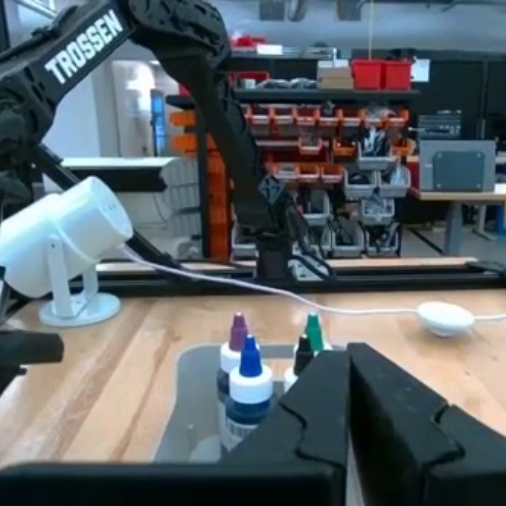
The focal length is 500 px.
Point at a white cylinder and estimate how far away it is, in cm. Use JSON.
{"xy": [80, 214], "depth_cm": 60.1}
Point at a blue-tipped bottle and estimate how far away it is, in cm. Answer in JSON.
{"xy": [250, 381], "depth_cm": 30.5}
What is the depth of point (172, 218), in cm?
272.0
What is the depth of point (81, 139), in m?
4.626
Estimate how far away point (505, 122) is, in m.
3.650
